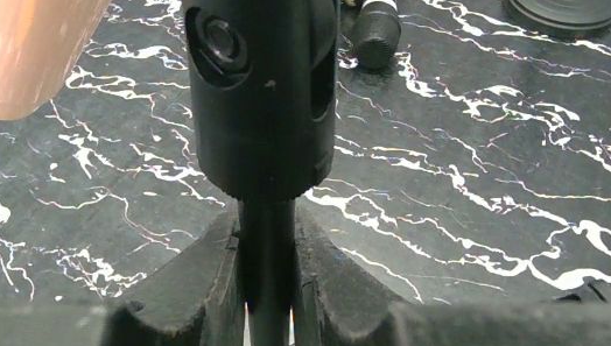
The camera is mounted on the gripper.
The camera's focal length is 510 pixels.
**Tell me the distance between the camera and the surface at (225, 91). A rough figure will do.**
~80 mm

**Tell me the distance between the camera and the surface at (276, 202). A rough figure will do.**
~95 mm

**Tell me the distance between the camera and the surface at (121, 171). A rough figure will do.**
~416 mm

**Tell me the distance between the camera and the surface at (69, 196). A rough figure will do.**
~400 mm

